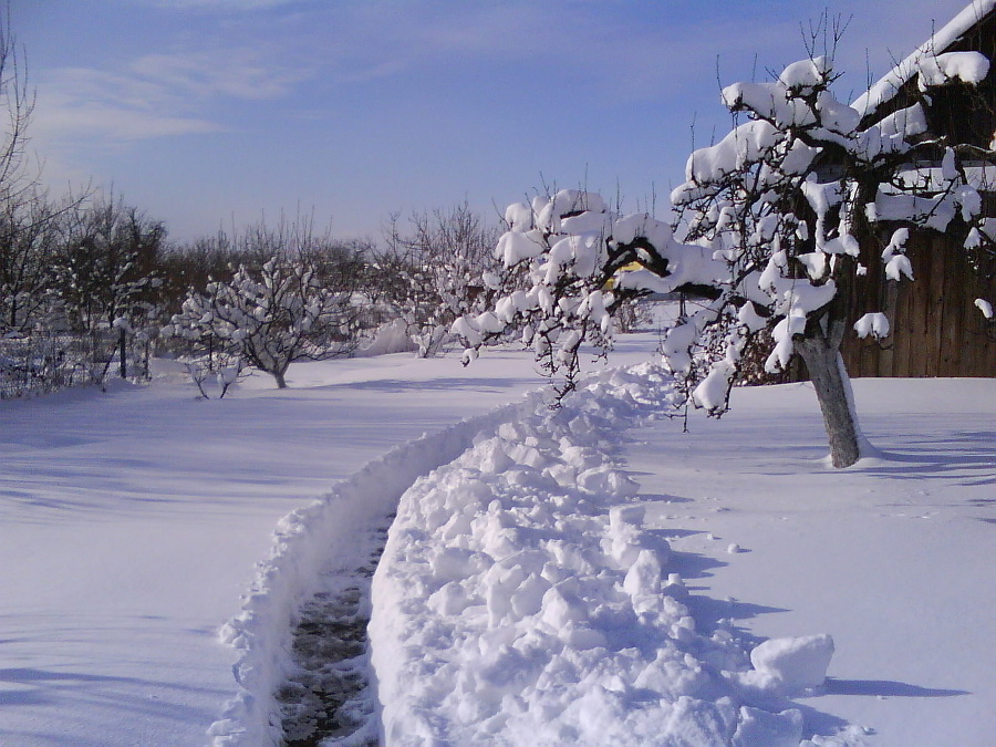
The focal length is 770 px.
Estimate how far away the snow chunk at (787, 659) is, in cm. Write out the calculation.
Edge pixels: (750, 661), (834, 651)
True span ≈ 34.6 cm
Apparent span = sqrt((834 - 750)^2 + (661 - 651)^2) = 85 px
Depth = focal length * true span / apparent span = 770 * 34.6 / 85 = 313.4 cm
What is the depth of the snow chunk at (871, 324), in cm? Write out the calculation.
Edge pixels: (853, 326), (890, 326)
True span ≈ 27.8 cm
Apparent span = 890 - 853 = 37 px
Depth = focal length * true span / apparent span = 770 * 27.8 / 37 = 578.5 cm
